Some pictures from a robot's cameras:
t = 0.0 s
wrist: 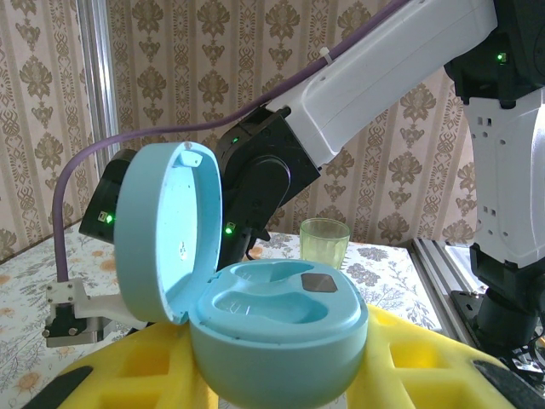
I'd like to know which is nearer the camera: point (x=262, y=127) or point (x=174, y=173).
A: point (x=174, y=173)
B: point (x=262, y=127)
A
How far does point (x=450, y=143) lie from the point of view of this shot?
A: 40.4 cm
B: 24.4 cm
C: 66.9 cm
C
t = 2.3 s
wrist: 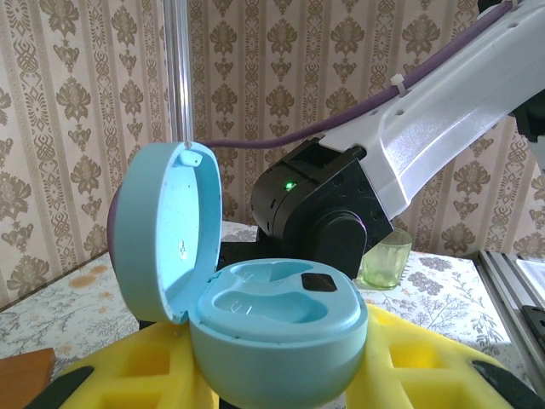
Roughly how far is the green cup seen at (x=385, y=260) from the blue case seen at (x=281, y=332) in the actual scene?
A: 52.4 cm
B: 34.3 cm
A
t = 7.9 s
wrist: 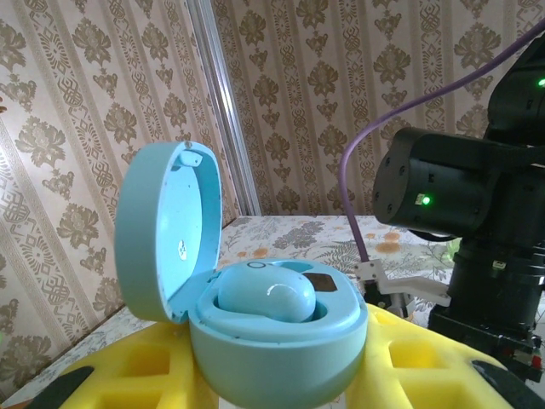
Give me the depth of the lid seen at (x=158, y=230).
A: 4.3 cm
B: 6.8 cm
B
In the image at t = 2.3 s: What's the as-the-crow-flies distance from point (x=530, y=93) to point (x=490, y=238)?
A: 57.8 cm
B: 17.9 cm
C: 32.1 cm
A
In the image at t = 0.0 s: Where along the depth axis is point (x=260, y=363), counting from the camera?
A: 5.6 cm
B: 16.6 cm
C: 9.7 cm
A
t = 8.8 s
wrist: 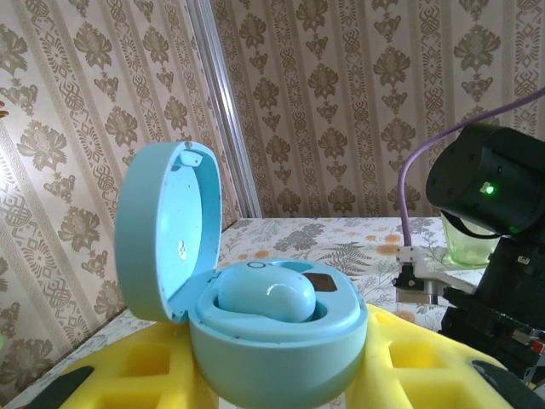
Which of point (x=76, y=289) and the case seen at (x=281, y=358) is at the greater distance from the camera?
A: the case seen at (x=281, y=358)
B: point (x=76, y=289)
B
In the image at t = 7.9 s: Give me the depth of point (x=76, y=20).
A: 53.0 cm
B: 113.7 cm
A
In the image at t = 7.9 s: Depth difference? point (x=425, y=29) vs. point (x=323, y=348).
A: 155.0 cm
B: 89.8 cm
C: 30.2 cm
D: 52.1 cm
D
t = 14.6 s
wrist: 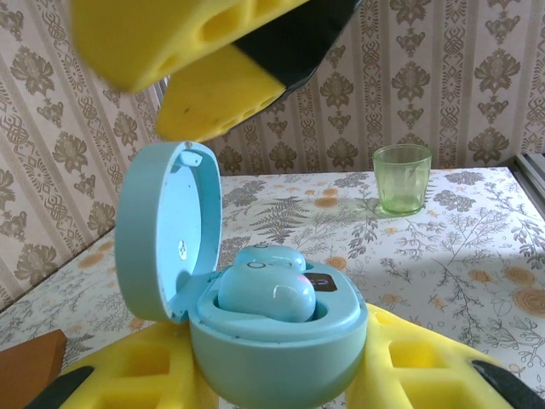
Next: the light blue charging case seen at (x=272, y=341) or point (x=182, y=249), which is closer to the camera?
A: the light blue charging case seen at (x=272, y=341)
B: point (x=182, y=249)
A
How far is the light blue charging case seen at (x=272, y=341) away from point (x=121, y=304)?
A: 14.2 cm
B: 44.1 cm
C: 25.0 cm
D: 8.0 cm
B
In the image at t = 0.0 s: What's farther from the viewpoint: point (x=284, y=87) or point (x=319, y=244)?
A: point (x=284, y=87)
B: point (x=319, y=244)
B
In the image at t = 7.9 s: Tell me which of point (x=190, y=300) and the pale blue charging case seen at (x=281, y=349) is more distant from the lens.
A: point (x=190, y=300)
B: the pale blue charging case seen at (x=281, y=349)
A
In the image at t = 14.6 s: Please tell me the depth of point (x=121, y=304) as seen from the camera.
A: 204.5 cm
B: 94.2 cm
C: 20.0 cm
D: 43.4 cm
D
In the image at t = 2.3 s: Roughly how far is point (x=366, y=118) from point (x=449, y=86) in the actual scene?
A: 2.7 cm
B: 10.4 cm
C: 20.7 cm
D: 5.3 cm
D
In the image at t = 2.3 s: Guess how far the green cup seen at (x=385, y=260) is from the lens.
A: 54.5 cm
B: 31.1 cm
A
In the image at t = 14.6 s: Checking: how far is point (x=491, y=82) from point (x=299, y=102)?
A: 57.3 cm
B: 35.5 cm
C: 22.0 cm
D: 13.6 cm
B
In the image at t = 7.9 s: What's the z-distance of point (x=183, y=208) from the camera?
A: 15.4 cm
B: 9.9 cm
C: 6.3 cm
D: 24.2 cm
B
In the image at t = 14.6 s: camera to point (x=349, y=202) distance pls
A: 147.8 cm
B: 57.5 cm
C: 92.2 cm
B
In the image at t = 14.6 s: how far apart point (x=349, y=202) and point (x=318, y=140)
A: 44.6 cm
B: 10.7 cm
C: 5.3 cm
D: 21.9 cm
D
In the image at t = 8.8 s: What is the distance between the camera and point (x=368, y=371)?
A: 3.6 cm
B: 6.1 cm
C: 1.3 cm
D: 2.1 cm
B
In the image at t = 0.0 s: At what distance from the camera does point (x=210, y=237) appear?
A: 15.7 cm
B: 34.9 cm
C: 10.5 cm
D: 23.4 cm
C
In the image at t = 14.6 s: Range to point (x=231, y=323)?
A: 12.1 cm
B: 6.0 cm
B
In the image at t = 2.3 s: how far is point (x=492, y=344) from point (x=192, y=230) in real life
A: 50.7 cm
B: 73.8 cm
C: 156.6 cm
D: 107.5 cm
A
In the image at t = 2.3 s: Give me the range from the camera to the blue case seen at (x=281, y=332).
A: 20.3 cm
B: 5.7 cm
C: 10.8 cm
B
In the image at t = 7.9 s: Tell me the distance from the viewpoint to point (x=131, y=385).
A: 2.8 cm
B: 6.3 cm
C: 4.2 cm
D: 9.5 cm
B
